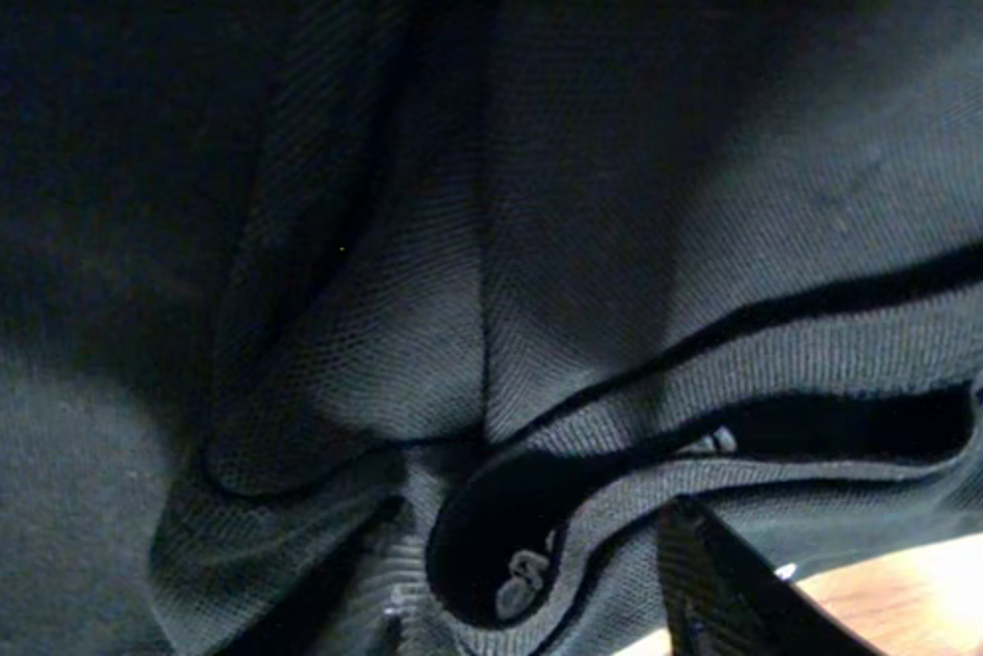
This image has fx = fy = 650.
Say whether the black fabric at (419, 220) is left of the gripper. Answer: Yes.
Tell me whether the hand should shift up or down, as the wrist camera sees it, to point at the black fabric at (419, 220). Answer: From the wrist cam's viewpoint, getting the tool on the black fabric at (419, 220) means going up.
